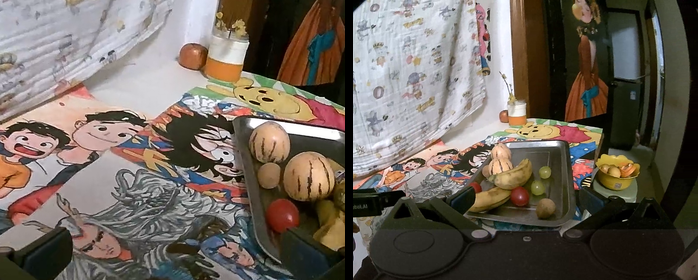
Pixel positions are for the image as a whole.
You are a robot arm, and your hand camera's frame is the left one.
The range from the camera to the striped melon seen at 308,176 is 0.292 m.
The spot at pixel 331,76 lies at roughly 1.367 m from the camera.
distance from the striped melon seen at 308,176 to the spot at pixel 344,127 is roughly 0.349 m
Measured from the camera, the farther of the spot at pixel 83,138 and the tomato seen at 282,215 is the spot at pixel 83,138.
Of the spot at pixel 328,23 and the spot at pixel 304,199, the one with the larger depth is the spot at pixel 328,23.
Between the spot at pixel 342,54 and the spot at pixel 56,177, the nearer to the camera turns out to be the spot at pixel 56,177.
